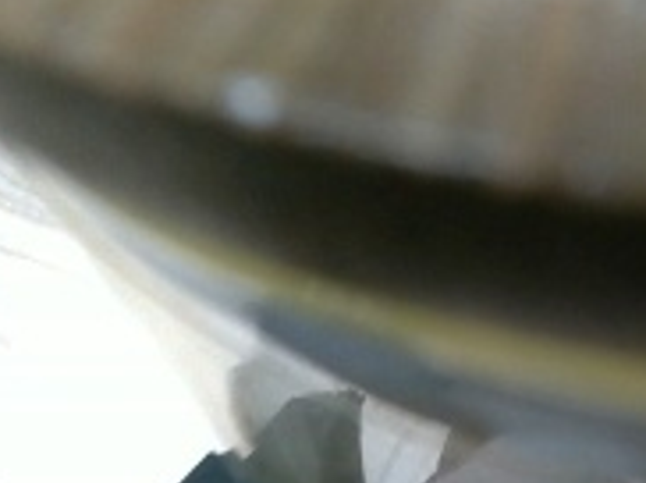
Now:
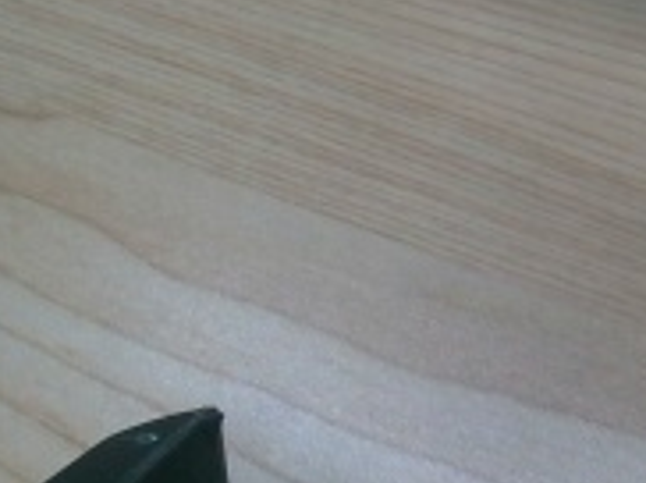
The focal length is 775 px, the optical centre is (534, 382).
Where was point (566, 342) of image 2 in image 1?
out of view
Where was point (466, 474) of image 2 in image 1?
out of view
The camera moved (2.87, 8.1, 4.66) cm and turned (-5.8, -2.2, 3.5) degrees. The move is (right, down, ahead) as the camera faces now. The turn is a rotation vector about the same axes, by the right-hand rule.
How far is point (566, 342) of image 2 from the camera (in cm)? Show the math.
Same point in image 1: out of view, so can't triangulate
Estimated depth ≈ 11.2 cm
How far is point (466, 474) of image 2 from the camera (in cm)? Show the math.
Same point in image 1: out of view, so can't triangulate
Estimated depth ≈ 10.3 cm
